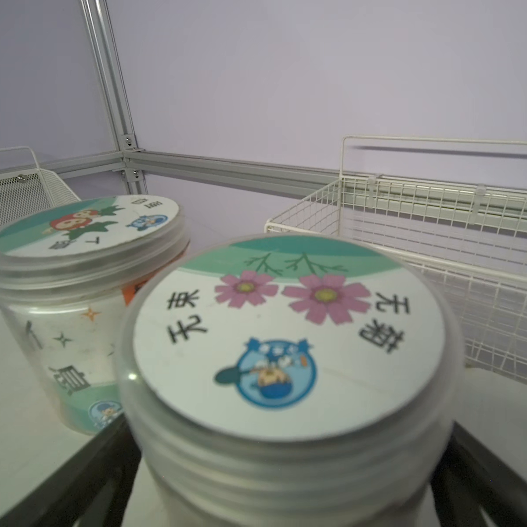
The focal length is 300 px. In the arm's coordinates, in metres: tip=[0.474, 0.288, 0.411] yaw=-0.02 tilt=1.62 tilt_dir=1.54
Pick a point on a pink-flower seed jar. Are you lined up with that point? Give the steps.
Pink-flower seed jar: pixel (289, 328)
Going straight down, the gripper lands at: (278, 425)
Error right in the picture ≈ 0.004 m
Error up in the picture ≈ -0.014 m, after correcting for the viewing angle (in raw pixels, the point is above the landing spot)
Picture right, in the arm's axes = (cos(yaw), sin(yaw)) = (cos(-0.02), sin(-0.02)) = (1.000, -0.020)
Picture up, in the arm's axes = (-sin(yaw), cos(yaw)) = (0.020, 1.000)
Move = error right × picture right + error up × picture up = 0.004 × (1.000, -0.020) + (-0.014) × (0.020, 1.000) = (0.004, -0.014) m
Target = tip + move = (0.474, 0.288) + (0.004, -0.014) = (0.478, 0.274) m
Distance to move = √(0.004² + (-0.014)²) = 0.015 m
Lined up (within 0.02 m)? 0.015 < 0.02, so yes
